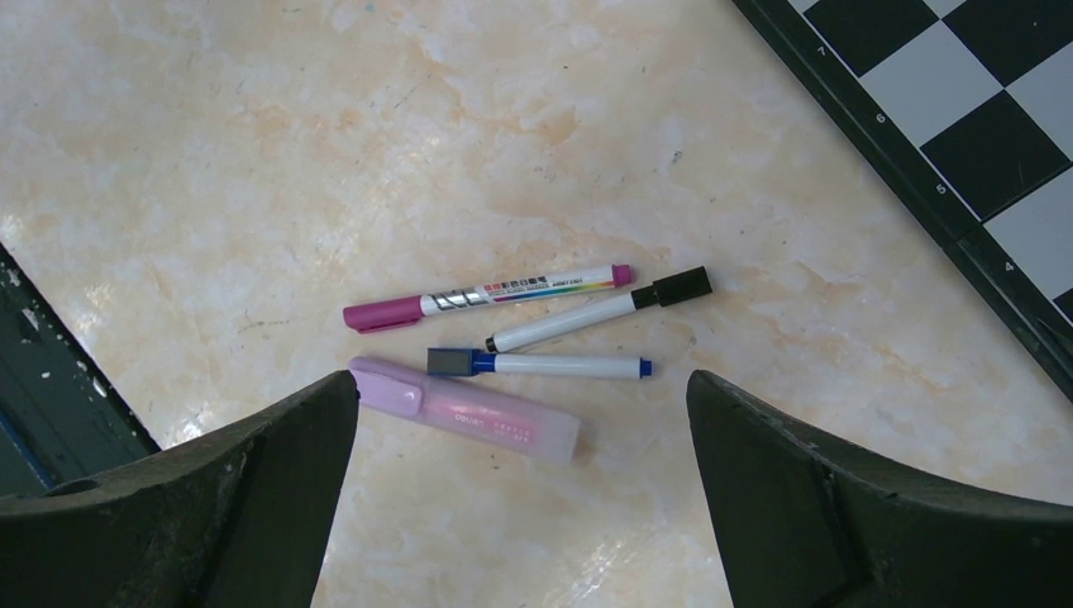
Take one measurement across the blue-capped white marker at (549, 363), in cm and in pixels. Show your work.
Actual size ~ 10.3 cm
Edges: (428, 361), (651, 365)
Size in the image = sqrt((651 - 428)**2 + (365 - 361)**2) = 223 px
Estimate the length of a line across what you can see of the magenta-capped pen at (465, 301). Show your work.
Actual size ~ 14.1 cm
Edges: (345, 322), (631, 272)
Size in the image = sqrt((631 - 345)**2 + (322 - 272)**2) = 290 px
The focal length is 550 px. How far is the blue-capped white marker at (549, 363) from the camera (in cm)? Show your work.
Depth = focal length * actual size / size in the image = 550 * 10.3 / 223 = 25.4 cm
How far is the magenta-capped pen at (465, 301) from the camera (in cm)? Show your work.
Depth = focal length * actual size / size in the image = 550 * 14.1 / 290 = 26.7 cm
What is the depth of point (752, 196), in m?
0.24
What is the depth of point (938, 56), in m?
0.21
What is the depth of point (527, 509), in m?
0.26
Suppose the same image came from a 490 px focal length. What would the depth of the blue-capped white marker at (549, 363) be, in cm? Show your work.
Depth = focal length * actual size / size in the image = 490 * 10.3 / 223 = 22.6 cm
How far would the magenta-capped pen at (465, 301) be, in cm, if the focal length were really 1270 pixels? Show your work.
Depth = focal length * actual size / size in the image = 1270 * 14.1 / 290 = 61.7 cm
